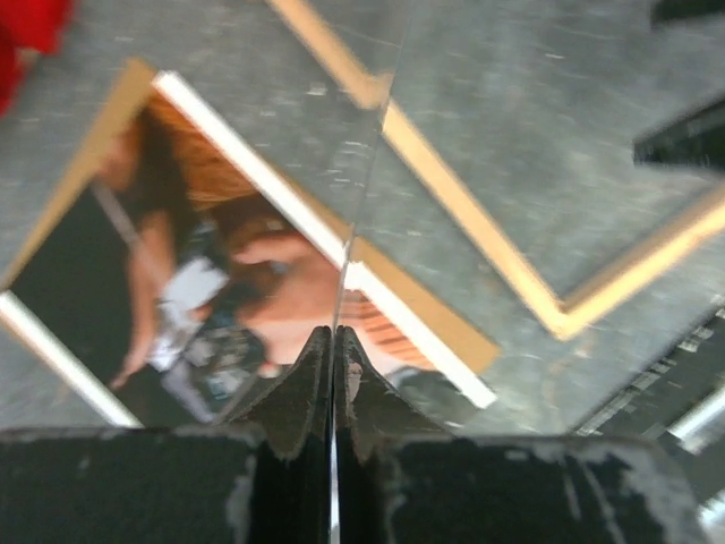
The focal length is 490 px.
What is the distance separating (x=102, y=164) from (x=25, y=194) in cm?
9.3

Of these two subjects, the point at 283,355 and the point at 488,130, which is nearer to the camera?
the point at 488,130

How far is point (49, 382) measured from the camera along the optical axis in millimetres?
488

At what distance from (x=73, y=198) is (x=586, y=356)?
47.6 centimetres

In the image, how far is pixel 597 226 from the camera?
39.1 cm

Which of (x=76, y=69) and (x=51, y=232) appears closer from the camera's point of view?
(x=76, y=69)

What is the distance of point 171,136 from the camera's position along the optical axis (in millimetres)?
419

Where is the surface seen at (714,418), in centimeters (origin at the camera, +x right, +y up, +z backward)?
(28.2, -11.8, -40.3)

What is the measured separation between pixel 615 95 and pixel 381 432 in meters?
0.385

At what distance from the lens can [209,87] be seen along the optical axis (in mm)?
412

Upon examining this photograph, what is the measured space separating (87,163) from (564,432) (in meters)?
0.486

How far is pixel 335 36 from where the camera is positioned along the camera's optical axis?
1.281 feet

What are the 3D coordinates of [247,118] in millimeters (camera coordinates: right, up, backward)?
(-98, 131, -413)

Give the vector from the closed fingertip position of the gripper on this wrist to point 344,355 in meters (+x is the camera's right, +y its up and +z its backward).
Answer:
(0.005, 0.000, 0.035)

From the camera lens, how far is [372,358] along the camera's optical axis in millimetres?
431

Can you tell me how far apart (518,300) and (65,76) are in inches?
17.52

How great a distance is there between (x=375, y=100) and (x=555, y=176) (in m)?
0.154

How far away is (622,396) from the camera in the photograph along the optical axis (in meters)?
0.412

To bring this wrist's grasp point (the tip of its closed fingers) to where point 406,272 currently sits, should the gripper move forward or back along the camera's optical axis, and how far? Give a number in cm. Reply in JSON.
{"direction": "forward", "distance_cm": 26.9}

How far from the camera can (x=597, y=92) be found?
0.374 meters

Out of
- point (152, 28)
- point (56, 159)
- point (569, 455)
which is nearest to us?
point (569, 455)

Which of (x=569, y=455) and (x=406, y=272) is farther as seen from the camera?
(x=406, y=272)

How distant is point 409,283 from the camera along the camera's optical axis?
1.367 feet

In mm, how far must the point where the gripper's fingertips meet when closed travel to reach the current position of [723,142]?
174

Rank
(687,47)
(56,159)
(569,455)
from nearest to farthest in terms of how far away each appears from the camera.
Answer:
(569,455)
(687,47)
(56,159)

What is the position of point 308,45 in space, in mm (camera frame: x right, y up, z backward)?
(-44, 184, -396)

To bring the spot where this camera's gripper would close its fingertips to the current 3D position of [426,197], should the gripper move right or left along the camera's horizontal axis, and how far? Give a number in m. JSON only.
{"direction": "right", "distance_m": 0.061}
